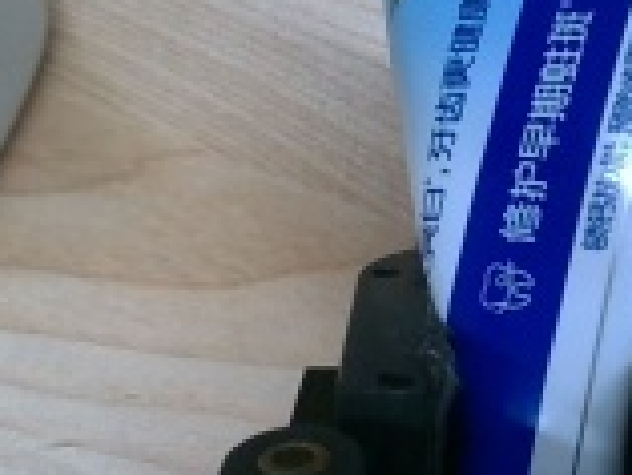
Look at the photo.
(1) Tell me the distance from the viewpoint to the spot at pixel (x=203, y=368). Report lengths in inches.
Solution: 6.0 inches
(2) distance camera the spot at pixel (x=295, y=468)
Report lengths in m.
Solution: 0.073 metres
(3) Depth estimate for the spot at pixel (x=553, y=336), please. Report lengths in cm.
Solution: 8.0 centimetres
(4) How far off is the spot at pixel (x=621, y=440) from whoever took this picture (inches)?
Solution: 3.1 inches
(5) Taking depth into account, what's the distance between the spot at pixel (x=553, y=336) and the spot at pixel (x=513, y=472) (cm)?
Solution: 1.4 centimetres
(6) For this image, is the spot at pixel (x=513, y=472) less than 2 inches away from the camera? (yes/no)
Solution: no
